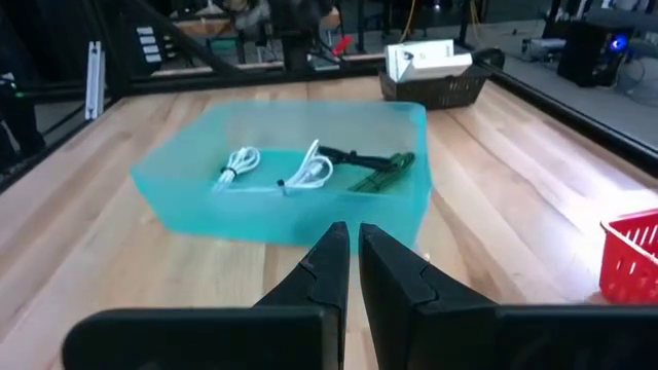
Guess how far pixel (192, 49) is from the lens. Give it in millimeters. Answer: ~644 mm.
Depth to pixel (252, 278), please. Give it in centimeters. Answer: ~26.7 cm.
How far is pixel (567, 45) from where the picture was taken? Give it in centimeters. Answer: ~296.7 cm.
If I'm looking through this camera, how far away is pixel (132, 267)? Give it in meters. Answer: ~0.283 m.
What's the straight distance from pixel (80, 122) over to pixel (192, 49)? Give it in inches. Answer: ~9.3 in.
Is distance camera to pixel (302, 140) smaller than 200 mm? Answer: No.
